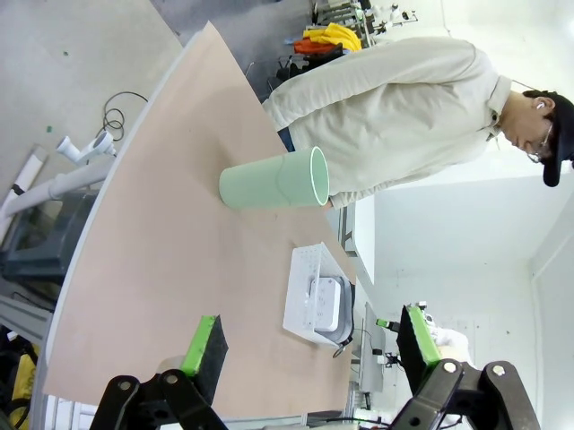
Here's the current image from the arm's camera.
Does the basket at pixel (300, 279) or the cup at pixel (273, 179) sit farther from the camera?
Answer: The basket.
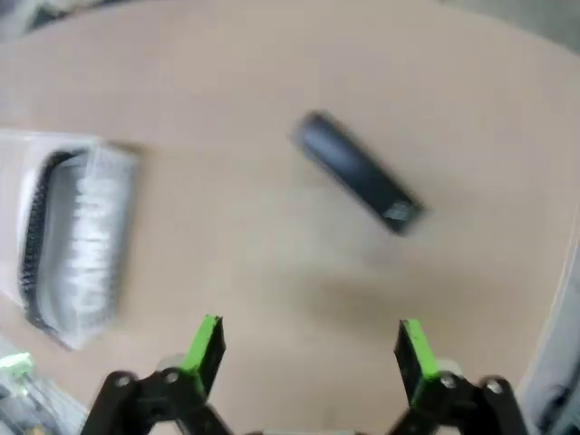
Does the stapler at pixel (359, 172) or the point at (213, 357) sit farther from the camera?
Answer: The stapler at pixel (359, 172).
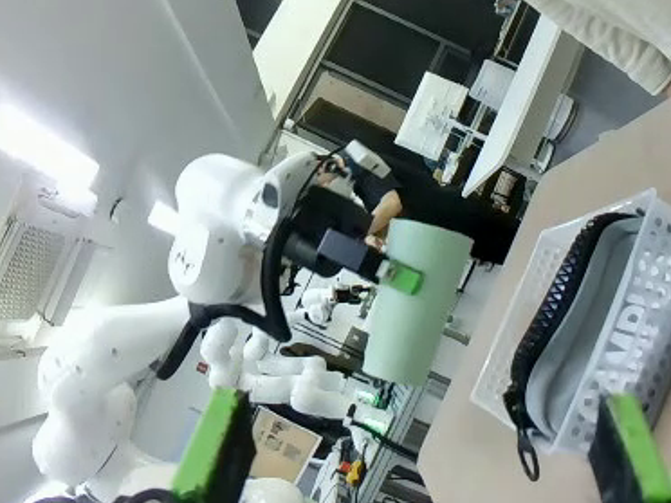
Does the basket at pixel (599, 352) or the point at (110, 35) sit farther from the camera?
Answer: The point at (110, 35).
